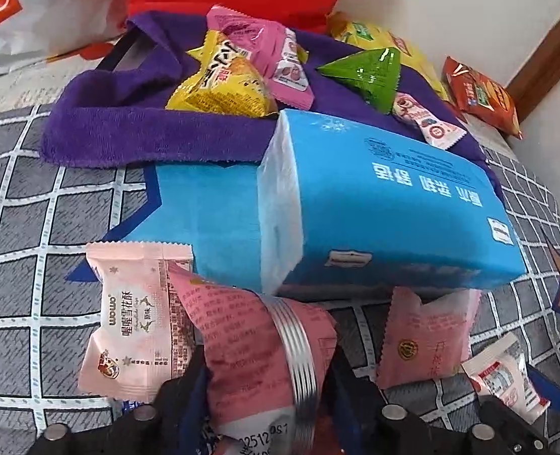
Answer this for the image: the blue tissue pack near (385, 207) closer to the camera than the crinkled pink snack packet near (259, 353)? no
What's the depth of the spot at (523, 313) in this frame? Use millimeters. The camera is 204 millimeters from the spot at (523, 313).
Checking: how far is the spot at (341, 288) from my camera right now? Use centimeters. Looks like 14.4 centimeters.
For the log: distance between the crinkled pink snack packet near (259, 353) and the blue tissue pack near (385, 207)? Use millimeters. Estimated: 79 millimeters.
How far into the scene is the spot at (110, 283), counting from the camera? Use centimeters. 11.4 centimeters or so.
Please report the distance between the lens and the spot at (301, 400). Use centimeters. It's roughly 8.7 centimeters from the lens.
